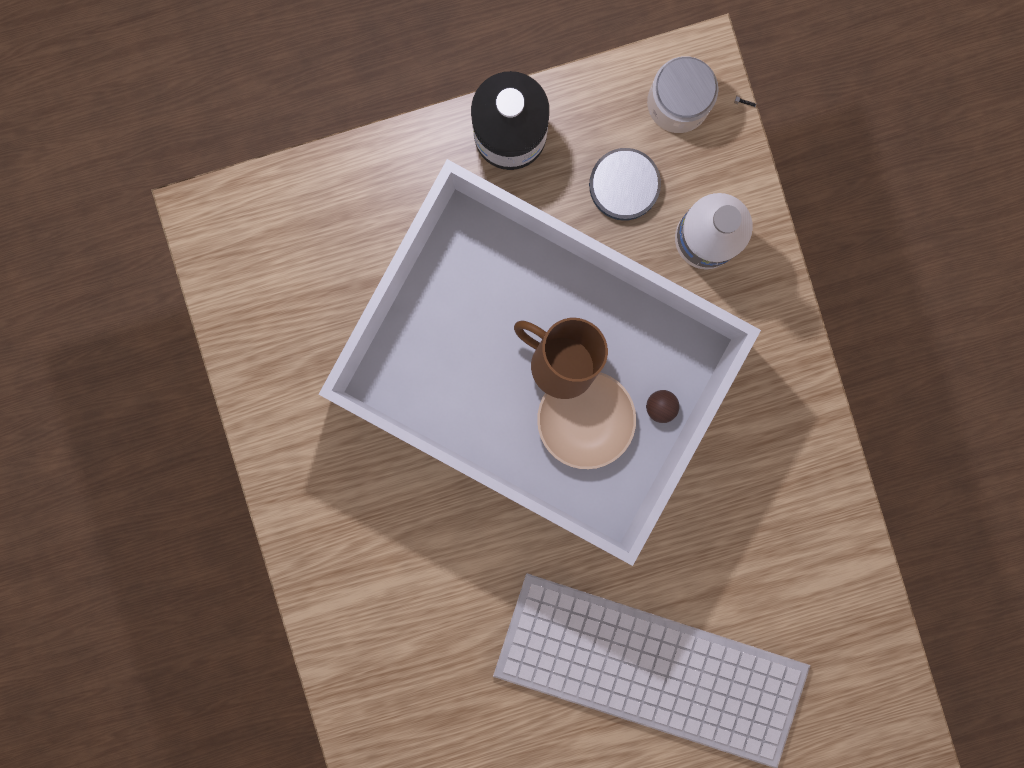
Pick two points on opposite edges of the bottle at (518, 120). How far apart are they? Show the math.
Actual span: about 8.4 cm
Edges: (472, 120), (548, 120)
Span in pixels = 548 - 472 = 76 px
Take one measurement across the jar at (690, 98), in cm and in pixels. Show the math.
Actual span: about 7.4 cm
Edges: (654, 80), (711, 109)
Span in pixels = sqrt((711 - 654)^2 + (109 - 80)^2) = 64 px
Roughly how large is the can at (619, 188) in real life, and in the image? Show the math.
Actual span: about 8.6 cm
Edges: (599, 209), (650, 158)
Span in pixels = sqrt((650 - 599)^2 + (209 - 158)^2) = 72 px
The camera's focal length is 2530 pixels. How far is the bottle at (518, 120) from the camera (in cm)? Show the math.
Distance = focal length * actual span / span in pixels = 2530 * 8.4 / 76 = 279.6 cm
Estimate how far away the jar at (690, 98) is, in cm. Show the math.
Distance = focal length * actual span / span in pixels = 2530 * 7.4 / 64 = 292.5 cm
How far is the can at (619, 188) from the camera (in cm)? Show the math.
Distance = focal length * actual span / span in pixels = 2530 * 8.6 / 72 = 302.2 cm
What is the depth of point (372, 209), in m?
3.047
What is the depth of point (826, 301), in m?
3.974
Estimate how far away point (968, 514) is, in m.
3.971
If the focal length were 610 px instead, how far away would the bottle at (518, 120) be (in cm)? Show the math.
Distance = focal length * actual span / span in pixels = 610 * 8.4 / 76 = 67.4 cm
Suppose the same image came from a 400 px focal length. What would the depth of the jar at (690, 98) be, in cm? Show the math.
Distance = focal length * actual span / span in pixels = 400 * 7.4 / 64 = 46.2 cm
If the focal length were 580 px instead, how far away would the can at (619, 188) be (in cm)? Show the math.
Distance = focal length * actual span / span in pixels = 580 * 8.6 / 72 = 69.3 cm
